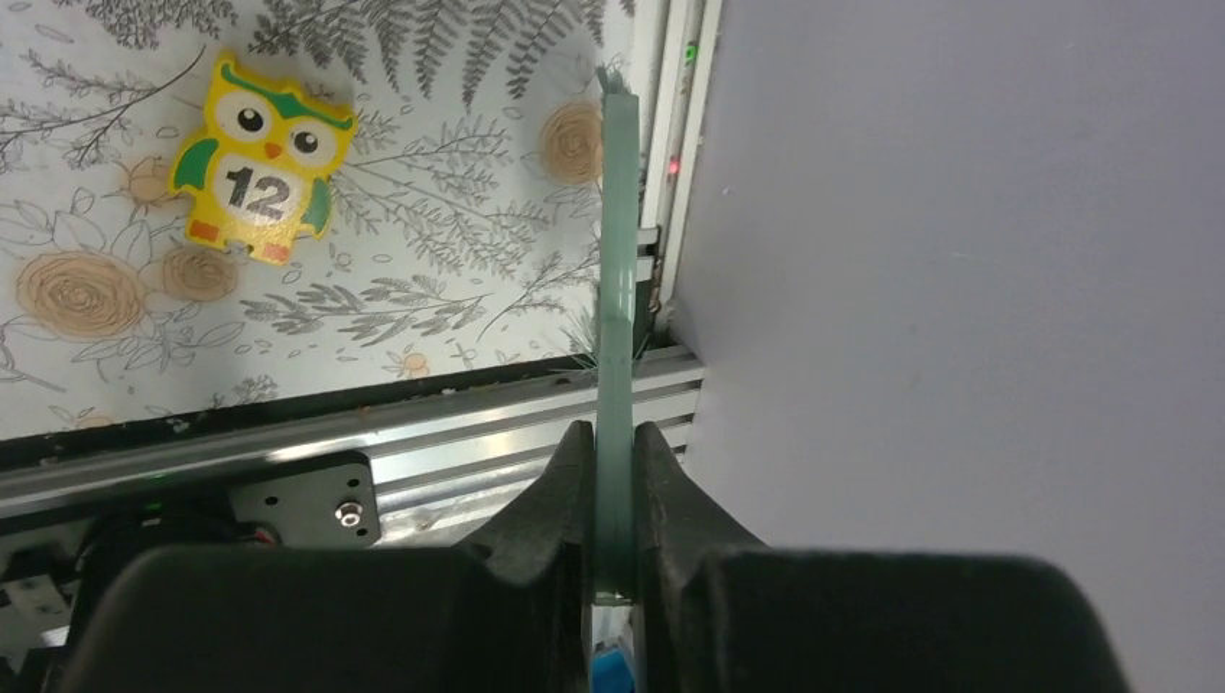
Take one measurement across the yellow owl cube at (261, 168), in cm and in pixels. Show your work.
Real size ≈ 6.5 cm
Endpoints: (232, 241), (296, 84)
Apparent size = √((296 − 232)² + (241 − 84)²) = 170 px
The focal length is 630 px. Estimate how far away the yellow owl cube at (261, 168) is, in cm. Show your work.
Depth = focal length × real size ÷ apparent size = 630 × 6.5 ÷ 170 = 24.1 cm
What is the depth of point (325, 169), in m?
0.241
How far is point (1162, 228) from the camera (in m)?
0.185
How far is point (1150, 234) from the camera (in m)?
0.188
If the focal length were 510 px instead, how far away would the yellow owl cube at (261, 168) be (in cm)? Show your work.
Depth = focal length × real size ÷ apparent size = 510 × 6.5 ÷ 170 = 19.5 cm
